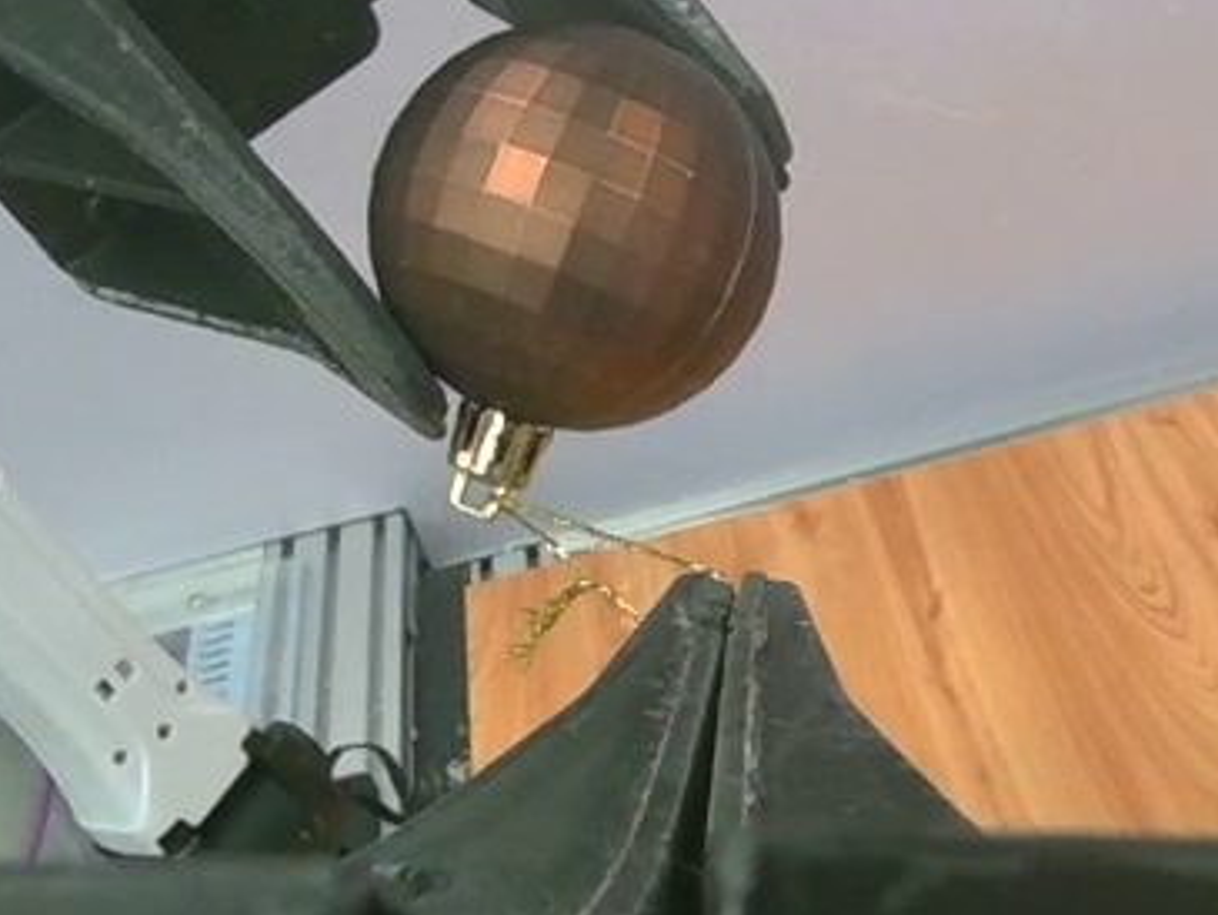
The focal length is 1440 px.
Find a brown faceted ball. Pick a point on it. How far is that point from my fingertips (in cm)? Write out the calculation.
Where the fingertips would meet: at (722, 613), depth ≈ 14.9 cm
Brown faceted ball: at (572, 178), depth ≈ 14.9 cm
Forward = object depth - fingertip depth = 14.9 - 14.9 = 0.0 cm
Right of the fingertips ≈ -1.6 cm
Down from the fingertips ≈ -4.5 cm
Straight-line distance = √(forward² + right² + down²) = √(0.0² + (-1.6)² + (-4.5)²) = 4.8 cm
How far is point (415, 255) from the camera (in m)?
0.15
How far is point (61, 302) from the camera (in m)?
0.78
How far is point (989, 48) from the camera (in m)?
0.79
